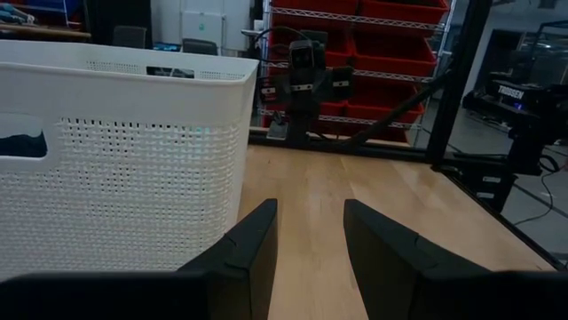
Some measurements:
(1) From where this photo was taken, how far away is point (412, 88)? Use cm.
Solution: roughly 188.5 cm
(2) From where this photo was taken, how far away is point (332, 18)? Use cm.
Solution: roughly 177.9 cm
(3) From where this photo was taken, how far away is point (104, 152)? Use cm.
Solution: roughly 15.4 cm
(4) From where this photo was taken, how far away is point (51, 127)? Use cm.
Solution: roughly 14.6 cm
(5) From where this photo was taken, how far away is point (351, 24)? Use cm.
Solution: roughly 180.5 cm
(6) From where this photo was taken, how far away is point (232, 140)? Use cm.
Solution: roughly 16.7 cm
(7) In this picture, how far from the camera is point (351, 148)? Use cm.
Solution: roughly 73.4 cm
